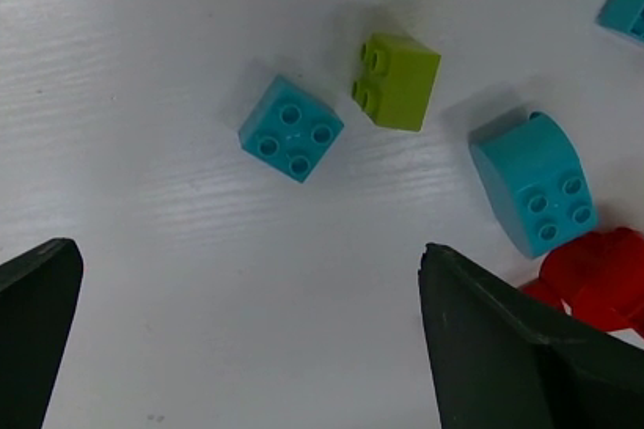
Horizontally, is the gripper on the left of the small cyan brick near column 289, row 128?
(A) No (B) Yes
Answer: (B)
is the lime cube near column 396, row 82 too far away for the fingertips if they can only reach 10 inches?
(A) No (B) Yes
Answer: (A)
